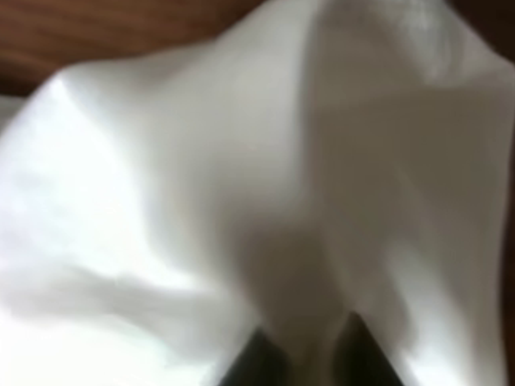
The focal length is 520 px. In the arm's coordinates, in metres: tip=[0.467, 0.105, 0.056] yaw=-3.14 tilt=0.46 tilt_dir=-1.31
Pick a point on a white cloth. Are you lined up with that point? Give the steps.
White cloth: pixel (244, 182)
Where the gripper would land: (340, 281)
Gap right in the picture ≈ -0.020 m
Gap up in the picture ≈ 0.031 m
Picture right, in the arm's axes = (cos(yaw), sin(yaw)) = (cos(-3.14), sin(-3.14)) = (-1.000, -0.002)
Picture up, in the arm's axes = (-sin(yaw), cos(yaw)) = (0.002, -1.000)
Move = gap right × picture right + gap up × picture up = -0.020 × (-1.000, -0.002) + 0.031 × (0.002, -1.000) = (0.020, -0.031) m
Goal = tip + move = (0.467, 0.105) + (0.020, -0.031) = (0.487, 0.074) m
Length of the move = √(0.020² + (-0.031)²) = 0.037 m
Lined up (within 0.02 m)? 0.037 ≥ 0.02, so no
